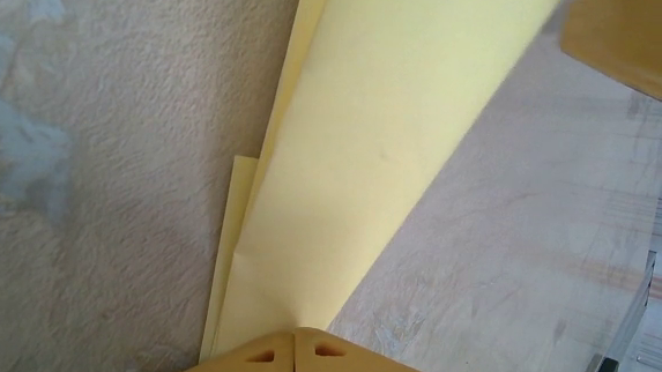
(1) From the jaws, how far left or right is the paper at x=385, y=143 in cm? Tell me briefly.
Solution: Maybe 1.8 cm right.
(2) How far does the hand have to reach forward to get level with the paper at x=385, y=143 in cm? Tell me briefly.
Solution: The paper at x=385, y=143: 1.3 cm.
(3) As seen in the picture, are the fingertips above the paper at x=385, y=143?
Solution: No.
